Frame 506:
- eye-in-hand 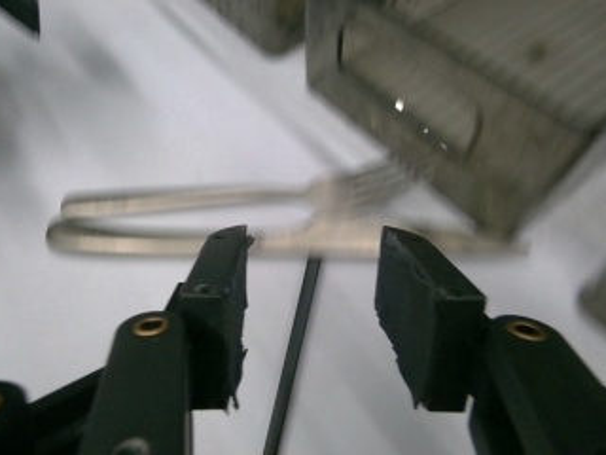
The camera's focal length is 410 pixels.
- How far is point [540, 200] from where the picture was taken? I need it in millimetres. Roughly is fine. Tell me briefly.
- About 169 mm from the camera.
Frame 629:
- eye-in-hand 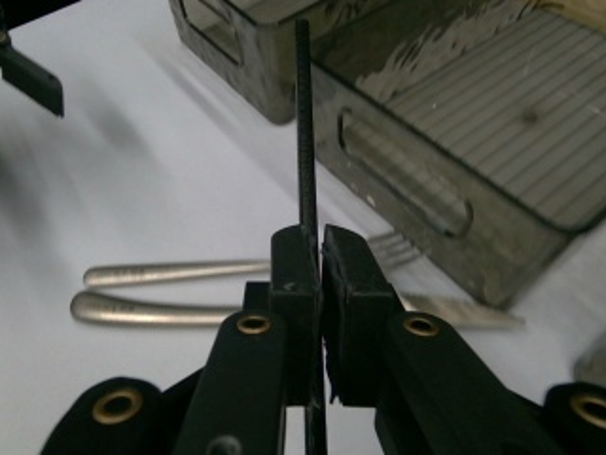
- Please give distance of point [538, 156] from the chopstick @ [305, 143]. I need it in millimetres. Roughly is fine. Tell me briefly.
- Around 199 mm, point to point.
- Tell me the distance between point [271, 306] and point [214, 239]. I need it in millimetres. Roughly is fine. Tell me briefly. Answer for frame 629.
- About 174 mm.
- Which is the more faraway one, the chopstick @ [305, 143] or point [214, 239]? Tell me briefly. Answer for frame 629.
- Point [214, 239].
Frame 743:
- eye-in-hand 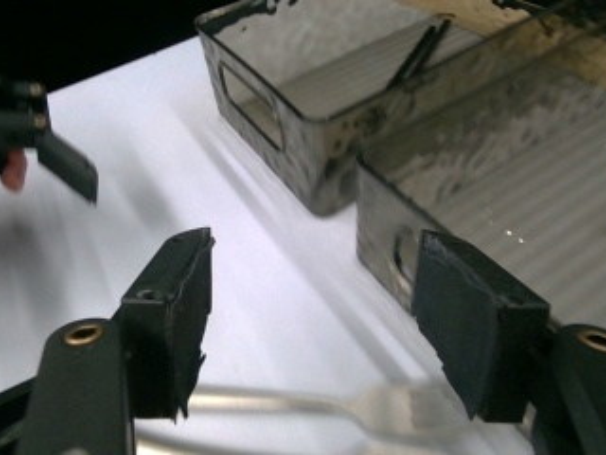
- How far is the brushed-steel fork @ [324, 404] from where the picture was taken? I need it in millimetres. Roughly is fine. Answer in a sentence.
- The depth is 191 mm.
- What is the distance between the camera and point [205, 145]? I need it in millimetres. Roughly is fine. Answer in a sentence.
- It's roughly 320 mm from the lens.
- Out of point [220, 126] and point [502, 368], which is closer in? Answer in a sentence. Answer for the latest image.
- That's point [502, 368].
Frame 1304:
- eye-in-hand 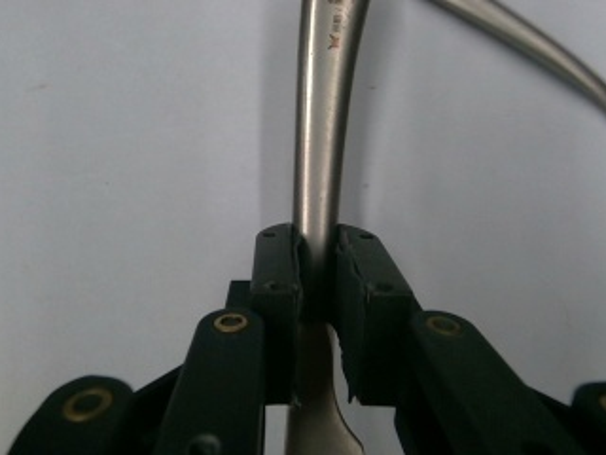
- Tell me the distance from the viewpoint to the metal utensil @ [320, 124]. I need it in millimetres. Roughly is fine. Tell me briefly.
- About 96 mm from the camera.
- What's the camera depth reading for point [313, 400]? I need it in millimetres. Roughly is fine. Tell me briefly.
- Approximately 94 mm.
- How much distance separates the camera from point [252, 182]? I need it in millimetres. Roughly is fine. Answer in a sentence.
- It's about 124 mm away.
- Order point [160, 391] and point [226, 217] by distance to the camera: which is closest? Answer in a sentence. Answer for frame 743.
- The closer one is point [160, 391].
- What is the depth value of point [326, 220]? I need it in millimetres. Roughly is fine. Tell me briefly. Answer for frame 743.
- About 260 mm.
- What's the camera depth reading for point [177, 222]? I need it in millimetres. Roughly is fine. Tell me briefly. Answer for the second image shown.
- 250 mm, roughly.
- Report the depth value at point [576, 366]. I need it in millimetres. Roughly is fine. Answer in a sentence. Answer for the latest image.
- I'd say 127 mm.
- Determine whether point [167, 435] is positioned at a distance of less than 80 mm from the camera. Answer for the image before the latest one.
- no
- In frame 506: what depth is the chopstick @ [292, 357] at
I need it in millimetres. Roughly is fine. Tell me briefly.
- 172 mm.
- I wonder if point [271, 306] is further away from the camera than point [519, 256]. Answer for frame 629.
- no
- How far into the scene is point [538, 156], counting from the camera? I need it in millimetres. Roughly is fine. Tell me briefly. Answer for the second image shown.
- 263 mm or so.
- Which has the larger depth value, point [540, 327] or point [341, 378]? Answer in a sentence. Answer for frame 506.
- Point [341, 378] is deeper.
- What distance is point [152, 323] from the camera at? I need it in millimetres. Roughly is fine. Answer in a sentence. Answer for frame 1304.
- Its depth is about 122 mm.
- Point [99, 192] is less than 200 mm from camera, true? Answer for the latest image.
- yes
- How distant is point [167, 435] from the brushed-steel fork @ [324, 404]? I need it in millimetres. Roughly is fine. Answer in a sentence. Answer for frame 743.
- They're about 75 mm apart.
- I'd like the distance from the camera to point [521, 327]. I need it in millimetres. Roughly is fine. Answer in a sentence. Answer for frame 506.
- Its depth is about 72 mm.
